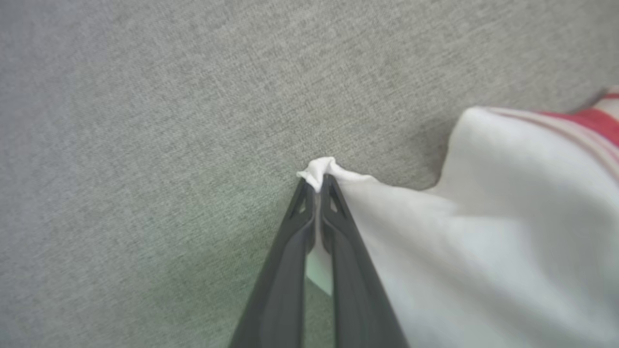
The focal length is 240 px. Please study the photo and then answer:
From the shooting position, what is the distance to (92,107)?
93 mm

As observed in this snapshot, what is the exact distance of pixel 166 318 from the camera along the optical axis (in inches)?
3.86

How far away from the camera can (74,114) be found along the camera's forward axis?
9.4 centimetres

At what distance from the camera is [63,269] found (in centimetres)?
9.9

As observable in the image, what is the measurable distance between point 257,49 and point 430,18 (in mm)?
66

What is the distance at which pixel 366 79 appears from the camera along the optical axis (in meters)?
0.089

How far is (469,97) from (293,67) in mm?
68

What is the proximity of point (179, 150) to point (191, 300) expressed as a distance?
0.063 metres

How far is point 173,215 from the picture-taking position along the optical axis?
9.4 centimetres

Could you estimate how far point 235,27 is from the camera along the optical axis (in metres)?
0.090

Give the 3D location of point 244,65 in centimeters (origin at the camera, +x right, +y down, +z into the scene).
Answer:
(-2.4, -3.8, 9.0)

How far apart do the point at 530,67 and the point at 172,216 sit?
0.152m

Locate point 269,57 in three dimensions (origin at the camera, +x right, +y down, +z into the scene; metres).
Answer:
(-0.015, -0.041, 0.089)

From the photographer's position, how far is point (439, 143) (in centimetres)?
9.0

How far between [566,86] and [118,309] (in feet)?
0.681

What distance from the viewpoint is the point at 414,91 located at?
8.8cm

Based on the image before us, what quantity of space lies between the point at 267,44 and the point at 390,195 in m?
0.075

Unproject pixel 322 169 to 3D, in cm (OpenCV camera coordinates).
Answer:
(0.5, 0.1, 9.0)
